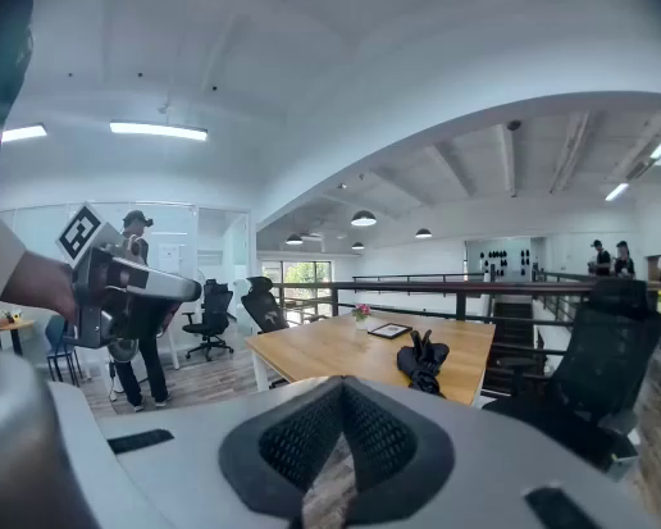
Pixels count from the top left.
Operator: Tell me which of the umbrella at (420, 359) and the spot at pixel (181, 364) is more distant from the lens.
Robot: The spot at pixel (181, 364).
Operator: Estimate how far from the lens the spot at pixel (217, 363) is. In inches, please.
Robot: 86.5 inches.
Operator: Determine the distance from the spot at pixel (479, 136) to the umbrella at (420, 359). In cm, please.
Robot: 433.5 centimeters.
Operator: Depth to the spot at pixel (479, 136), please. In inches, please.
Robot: 107.0 inches.
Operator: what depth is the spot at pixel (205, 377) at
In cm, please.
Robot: 180.5 centimeters.
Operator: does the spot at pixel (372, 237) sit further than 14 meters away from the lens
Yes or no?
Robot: No.
